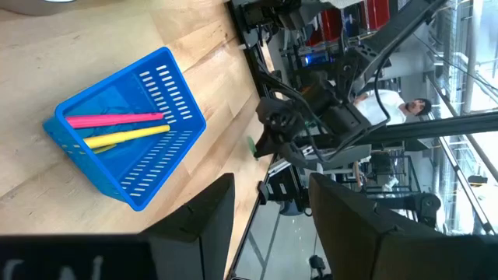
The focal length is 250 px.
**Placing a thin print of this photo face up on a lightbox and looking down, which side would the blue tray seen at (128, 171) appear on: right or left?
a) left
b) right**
a) left

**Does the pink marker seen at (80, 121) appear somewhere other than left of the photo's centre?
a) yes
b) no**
b) no

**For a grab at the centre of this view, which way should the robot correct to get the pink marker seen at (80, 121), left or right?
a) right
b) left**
b) left

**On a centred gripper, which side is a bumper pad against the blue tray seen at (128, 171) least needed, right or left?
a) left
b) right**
b) right

